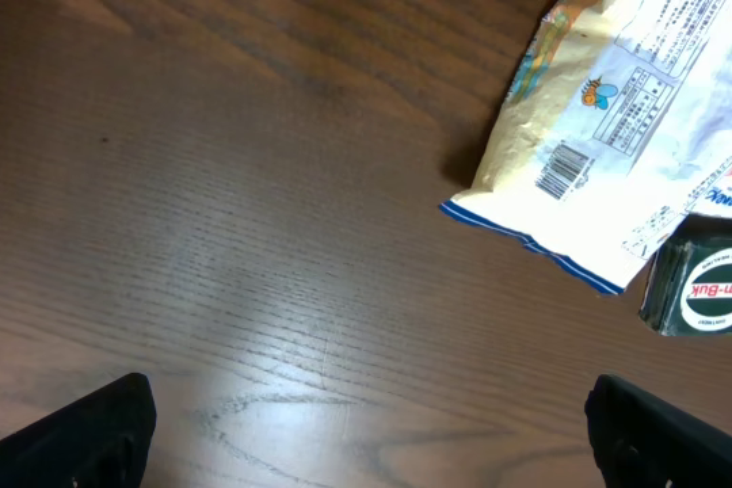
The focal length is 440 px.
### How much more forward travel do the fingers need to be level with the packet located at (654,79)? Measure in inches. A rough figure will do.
~6 in.

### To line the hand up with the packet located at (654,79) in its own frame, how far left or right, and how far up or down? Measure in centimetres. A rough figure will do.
Right by 14 cm / up by 5 cm.

